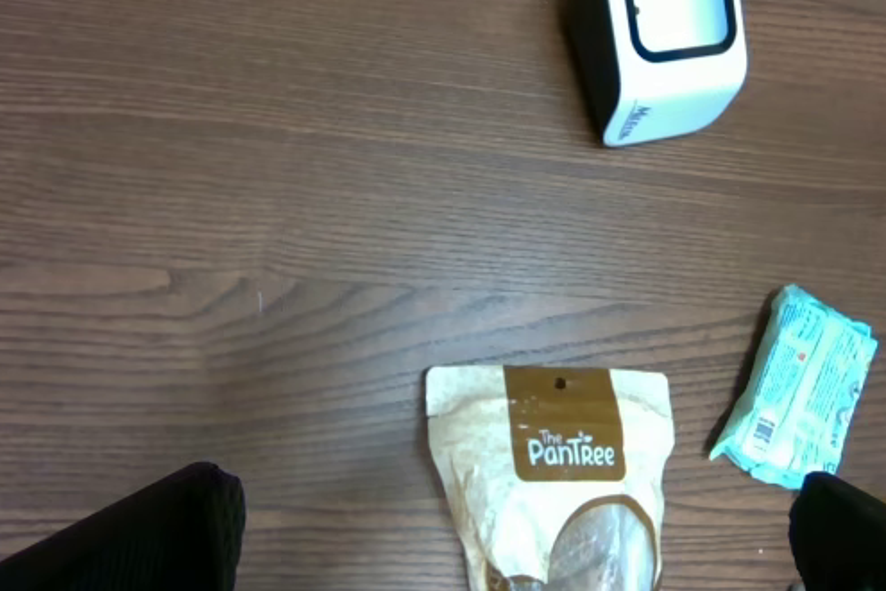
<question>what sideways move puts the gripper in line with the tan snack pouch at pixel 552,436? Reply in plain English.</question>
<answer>Lining my fingers up with the tan snack pouch at pixel 552,436 takes a sideways move of 2.2 cm right.</answer>
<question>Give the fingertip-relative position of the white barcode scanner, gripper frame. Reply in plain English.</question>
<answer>Relative to the gripper's fingertips, the white barcode scanner is positioned 8.1 cm right, 6.1 cm up and 29.0 cm forward.</answer>
